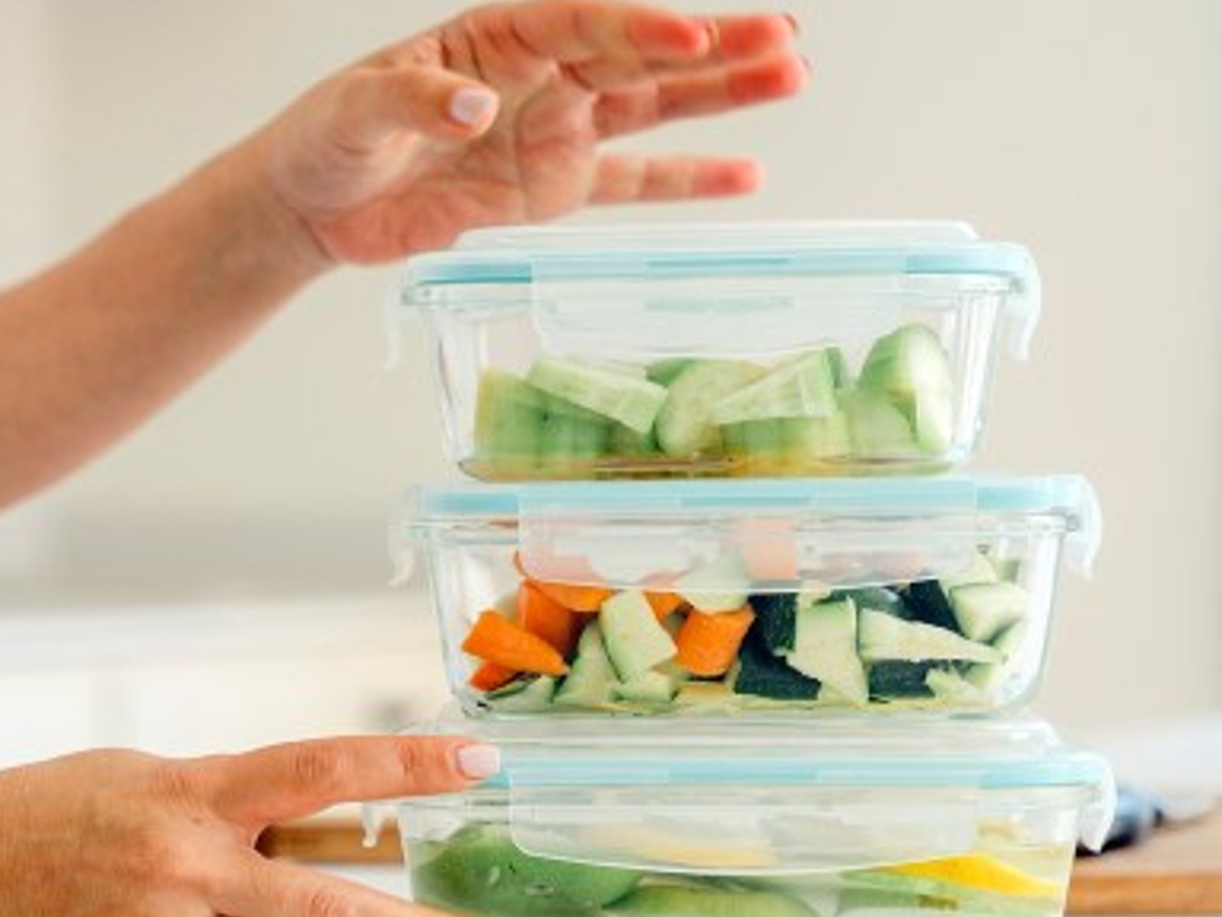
I'd like the distance from the camera to the teal container lid at (x=765, y=501).
Answer:
approximately 4.1 ft
What's the camera depth reading for the middle food container at (x=746, y=590)?
Answer:
approximately 4.1 ft
Give an estimate of the distance between the bottom food container at (x=762, y=867) and the middle food container at (x=746, y=590).
Answer:
approximately 0.3 ft
how far away is the bottom food container at (x=762, y=867) from the camera in this shot
Answer:
approximately 4.1 ft
